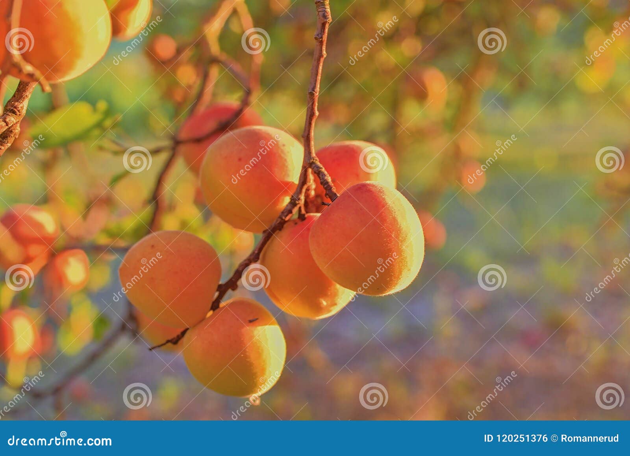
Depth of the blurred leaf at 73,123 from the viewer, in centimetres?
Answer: 46.9 cm
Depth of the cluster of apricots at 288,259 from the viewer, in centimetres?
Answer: 39.0 cm
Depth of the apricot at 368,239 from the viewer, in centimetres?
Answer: 35.6 cm
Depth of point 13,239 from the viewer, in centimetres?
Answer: 51.0 cm
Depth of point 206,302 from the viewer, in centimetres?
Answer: 41.0 cm
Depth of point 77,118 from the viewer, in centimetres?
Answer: 46.8 cm
